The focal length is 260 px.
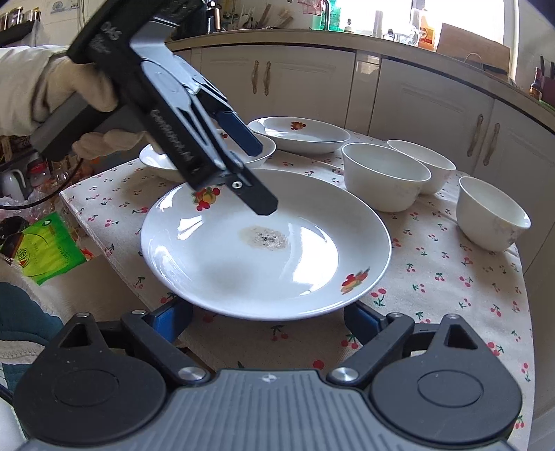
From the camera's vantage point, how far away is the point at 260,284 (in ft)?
0.544

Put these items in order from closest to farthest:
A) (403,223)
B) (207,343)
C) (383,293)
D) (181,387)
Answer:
(181,387)
(207,343)
(383,293)
(403,223)

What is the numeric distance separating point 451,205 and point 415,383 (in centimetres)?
35.1

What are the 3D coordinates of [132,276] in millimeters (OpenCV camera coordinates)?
(-106, 36, 166)

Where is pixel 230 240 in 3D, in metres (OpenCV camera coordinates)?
(-0.038, 0.012, 0.204)

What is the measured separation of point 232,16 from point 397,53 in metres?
1.250

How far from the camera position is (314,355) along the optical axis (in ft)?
0.431

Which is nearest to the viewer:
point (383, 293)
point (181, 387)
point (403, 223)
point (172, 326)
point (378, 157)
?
point (181, 387)

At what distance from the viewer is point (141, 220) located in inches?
8.92

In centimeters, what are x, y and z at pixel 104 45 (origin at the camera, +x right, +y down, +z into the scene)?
(-10.0, -10.8, 9.9)

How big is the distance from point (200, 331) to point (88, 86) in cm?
17.9

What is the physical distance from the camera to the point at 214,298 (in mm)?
145

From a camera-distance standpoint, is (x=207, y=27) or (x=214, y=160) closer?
(x=214, y=160)

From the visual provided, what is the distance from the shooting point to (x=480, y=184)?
0.878ft

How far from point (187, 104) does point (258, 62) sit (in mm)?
959

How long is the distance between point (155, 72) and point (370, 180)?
20.9cm

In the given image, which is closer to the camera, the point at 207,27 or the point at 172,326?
the point at 172,326

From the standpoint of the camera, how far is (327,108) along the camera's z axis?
0.840 m

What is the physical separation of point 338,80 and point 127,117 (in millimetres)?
803

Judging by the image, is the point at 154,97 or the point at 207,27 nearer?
the point at 154,97

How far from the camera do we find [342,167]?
0.384m

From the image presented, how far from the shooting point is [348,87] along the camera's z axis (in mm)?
763

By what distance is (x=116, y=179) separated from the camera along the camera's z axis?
0.304m
